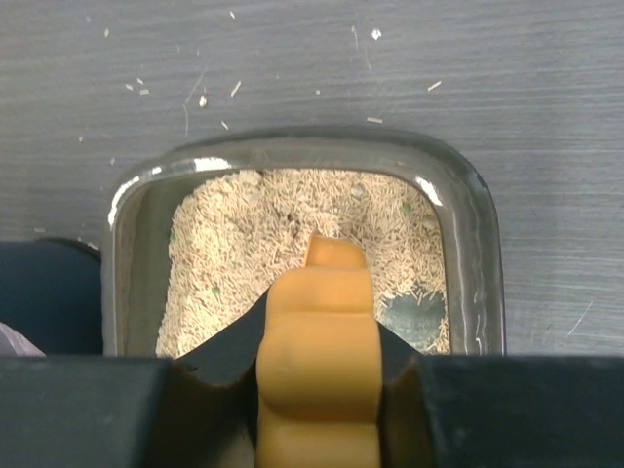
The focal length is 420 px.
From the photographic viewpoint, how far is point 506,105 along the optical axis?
0.30 meters

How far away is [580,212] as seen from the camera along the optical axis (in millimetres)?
286

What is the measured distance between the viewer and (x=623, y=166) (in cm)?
28.0

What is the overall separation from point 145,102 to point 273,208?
16.9 centimetres

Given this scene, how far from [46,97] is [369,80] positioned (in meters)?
0.32

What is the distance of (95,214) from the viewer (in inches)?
15.60

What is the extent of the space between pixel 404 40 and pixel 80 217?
0.33m

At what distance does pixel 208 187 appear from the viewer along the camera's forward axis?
0.34 metres

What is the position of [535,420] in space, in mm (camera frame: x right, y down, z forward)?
(21, 17, 38)

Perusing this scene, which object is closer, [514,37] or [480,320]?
[480,320]

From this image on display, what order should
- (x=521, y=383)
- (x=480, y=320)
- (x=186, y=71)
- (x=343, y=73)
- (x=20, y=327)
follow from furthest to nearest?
(x=186, y=71)
(x=343, y=73)
(x=20, y=327)
(x=480, y=320)
(x=521, y=383)

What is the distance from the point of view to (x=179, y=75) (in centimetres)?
37.9

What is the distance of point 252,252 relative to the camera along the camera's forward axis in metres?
0.33

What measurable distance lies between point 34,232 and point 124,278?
0.689 ft

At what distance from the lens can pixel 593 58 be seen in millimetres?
289

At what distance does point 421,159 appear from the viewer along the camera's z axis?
8.26 inches

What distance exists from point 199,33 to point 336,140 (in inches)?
8.98

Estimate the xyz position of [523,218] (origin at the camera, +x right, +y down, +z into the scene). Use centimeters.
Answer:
(15.0, -1.1, 29.6)

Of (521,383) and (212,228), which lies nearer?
(521,383)

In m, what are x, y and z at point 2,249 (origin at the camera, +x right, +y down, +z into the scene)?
(-0.248, 0.012, 0.338)

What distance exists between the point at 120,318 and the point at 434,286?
212mm

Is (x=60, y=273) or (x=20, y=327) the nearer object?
(x=20, y=327)

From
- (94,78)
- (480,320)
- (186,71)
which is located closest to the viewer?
(480,320)
